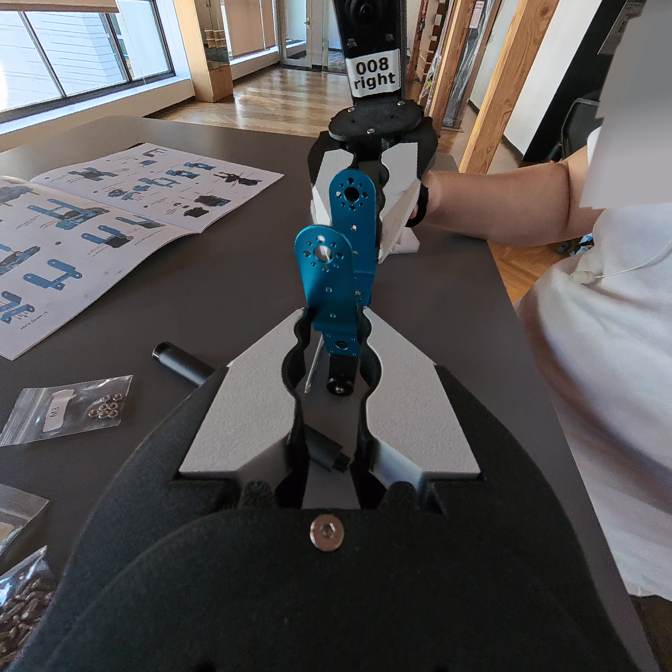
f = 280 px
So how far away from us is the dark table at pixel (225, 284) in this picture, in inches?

It's roughly 11.0 in from the lens.

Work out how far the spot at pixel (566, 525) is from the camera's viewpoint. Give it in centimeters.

About 5.4 cm.

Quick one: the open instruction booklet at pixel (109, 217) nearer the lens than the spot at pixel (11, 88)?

Yes

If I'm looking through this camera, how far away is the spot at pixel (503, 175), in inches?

13.6 in or so.

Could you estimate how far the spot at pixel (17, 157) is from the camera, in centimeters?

Close to 44.5 cm.

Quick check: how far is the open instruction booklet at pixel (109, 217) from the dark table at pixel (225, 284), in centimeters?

About 17.5 cm, straight-line.

